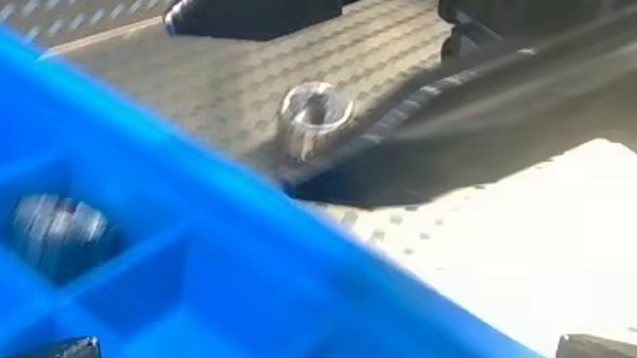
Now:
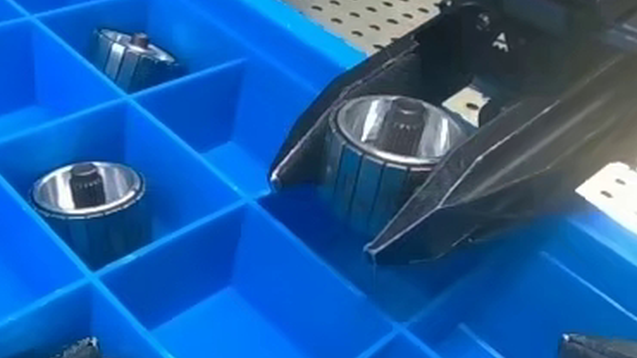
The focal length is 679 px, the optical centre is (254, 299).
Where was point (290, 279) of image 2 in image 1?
out of view
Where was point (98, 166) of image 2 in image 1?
out of view
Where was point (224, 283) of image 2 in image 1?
out of view
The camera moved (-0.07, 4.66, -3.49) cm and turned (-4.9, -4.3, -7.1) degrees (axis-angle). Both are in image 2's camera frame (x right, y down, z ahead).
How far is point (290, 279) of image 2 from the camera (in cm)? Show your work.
Same point in image 1: out of view, so can't triangulate
Depth by eye ~ 19.2 cm
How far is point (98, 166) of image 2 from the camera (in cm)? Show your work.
Same point in image 1: out of view, so can't triangulate
Depth by eye ~ 21.1 cm
